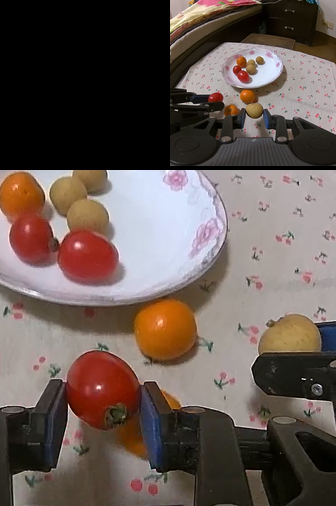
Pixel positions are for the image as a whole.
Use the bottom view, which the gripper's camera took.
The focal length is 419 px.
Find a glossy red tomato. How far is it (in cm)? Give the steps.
Location: (101, 387)
Edge pixels: (75, 359), (128, 419)
Span in the image = √((128 − 75)² + (419 − 359)²) = 80 px
Real span ≈ 3.0 cm
Distance from the camera = focal length × real span ÷ span in the image = 419 × 3.0 ÷ 80 = 15.7 cm
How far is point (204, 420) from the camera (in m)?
0.10
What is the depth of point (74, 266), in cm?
23.9
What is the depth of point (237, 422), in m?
0.21
